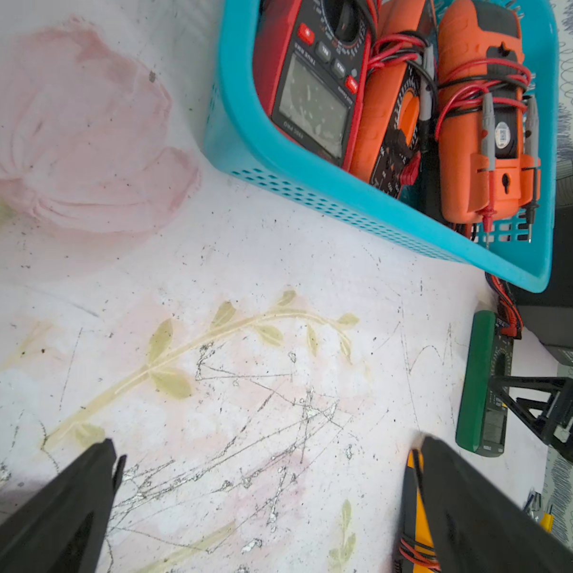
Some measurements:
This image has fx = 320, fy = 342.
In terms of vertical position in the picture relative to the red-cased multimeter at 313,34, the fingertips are further down.
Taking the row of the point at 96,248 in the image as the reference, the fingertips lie below it.
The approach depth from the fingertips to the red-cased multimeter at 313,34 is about 17.4 centimeters.
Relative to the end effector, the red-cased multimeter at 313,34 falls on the right.
